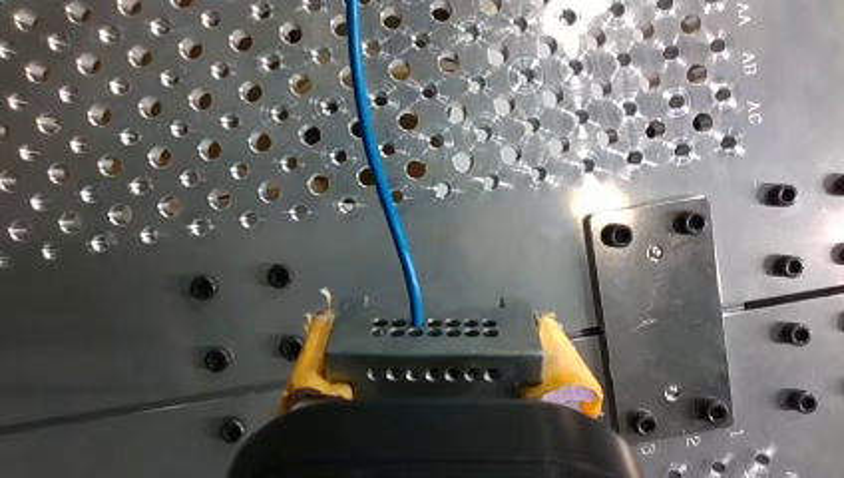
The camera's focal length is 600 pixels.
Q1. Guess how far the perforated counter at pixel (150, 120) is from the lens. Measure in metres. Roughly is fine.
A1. That's 0.24 metres.

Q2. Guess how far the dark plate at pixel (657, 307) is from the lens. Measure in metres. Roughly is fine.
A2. That's 0.25 metres.

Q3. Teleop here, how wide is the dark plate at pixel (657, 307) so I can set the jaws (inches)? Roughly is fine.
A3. Somewhere near 2 inches.

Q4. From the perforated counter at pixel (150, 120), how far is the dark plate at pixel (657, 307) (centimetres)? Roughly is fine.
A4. Roughly 22 centimetres.

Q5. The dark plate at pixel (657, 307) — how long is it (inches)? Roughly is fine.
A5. 4 inches, roughly.

